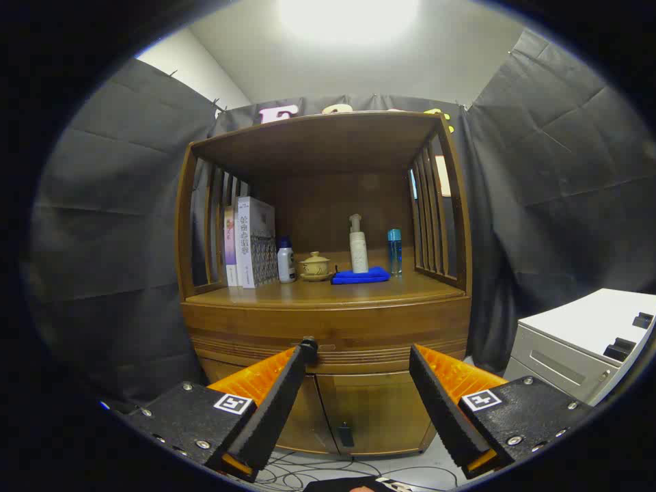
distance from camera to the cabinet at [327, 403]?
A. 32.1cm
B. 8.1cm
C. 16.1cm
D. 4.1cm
A. 32.1cm
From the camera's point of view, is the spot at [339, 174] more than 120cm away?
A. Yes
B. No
B. No
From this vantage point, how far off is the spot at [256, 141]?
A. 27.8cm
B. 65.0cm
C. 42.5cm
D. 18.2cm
C. 42.5cm
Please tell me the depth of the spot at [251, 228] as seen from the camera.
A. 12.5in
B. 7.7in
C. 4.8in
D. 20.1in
D. 20.1in
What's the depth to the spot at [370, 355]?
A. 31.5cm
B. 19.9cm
A. 31.5cm
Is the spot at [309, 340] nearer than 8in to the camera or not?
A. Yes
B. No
B. No
